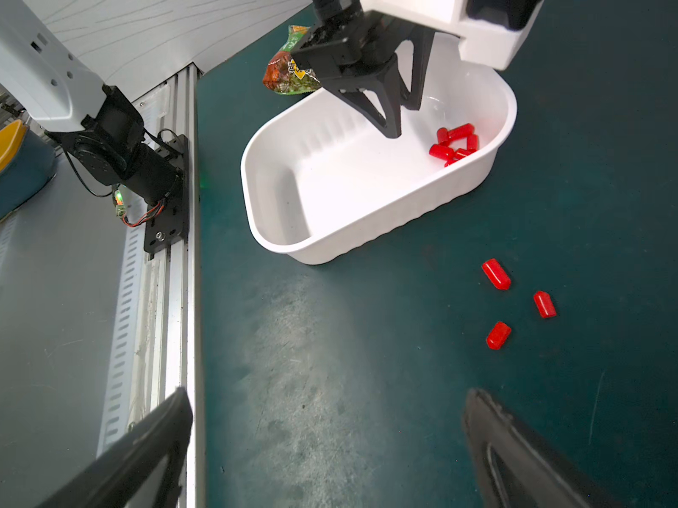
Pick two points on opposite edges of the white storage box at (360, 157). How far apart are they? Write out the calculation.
True span ≈ 25.3 cm
Opposite edges: (247, 213), (507, 85)
Span in pixels = sqrt((507 - 247)^2 + (213 - 85)^2) = 290 px
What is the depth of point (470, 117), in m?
0.301
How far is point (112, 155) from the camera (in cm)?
35.0
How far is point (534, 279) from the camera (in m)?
0.234
